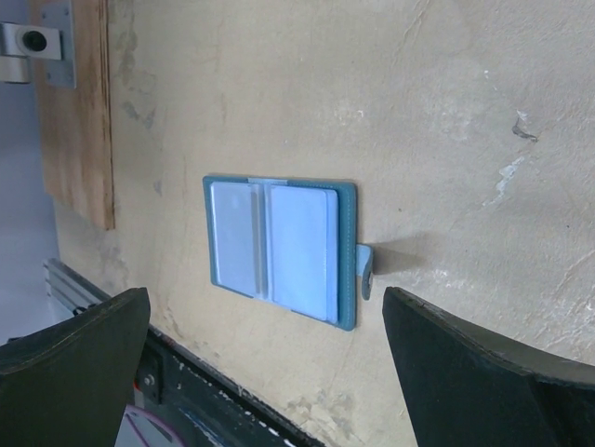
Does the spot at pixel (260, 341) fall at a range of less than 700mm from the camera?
Yes.
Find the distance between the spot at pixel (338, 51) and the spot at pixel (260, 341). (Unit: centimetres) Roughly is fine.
About 24cm.
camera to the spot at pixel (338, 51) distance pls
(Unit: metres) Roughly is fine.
About 0.26m.
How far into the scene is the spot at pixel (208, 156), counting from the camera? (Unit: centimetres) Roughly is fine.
About 36cm.
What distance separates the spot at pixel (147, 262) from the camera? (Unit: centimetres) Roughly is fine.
About 47cm.
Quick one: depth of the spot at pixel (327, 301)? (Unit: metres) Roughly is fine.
About 0.29m.
